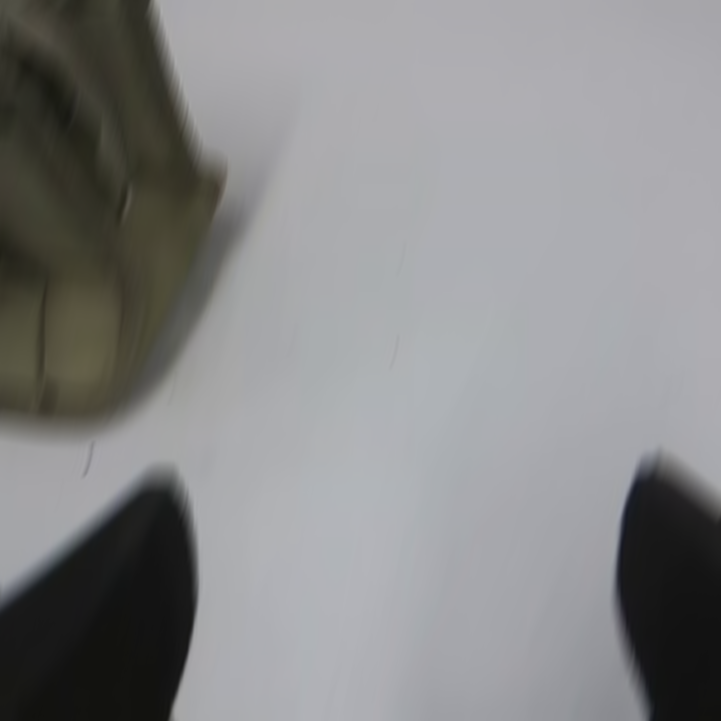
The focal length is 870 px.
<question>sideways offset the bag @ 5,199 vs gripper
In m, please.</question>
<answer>0.142m left</answer>
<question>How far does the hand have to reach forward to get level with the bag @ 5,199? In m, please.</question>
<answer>0.218m</answer>
